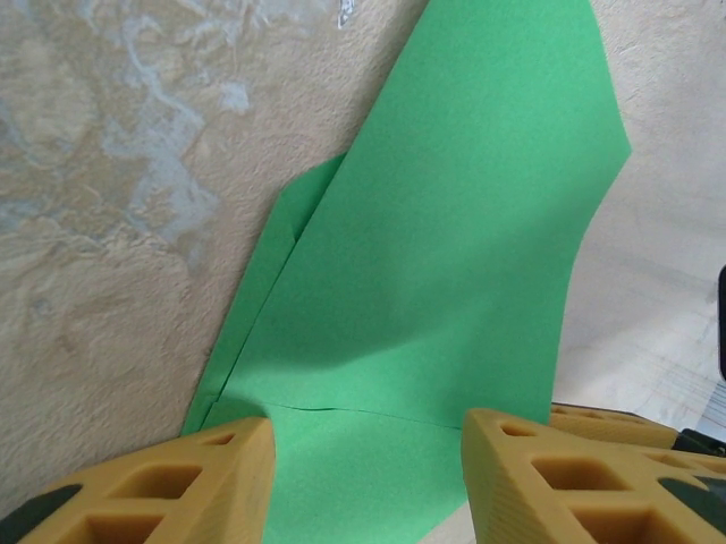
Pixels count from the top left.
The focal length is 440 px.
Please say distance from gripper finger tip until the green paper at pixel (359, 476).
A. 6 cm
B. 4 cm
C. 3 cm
C
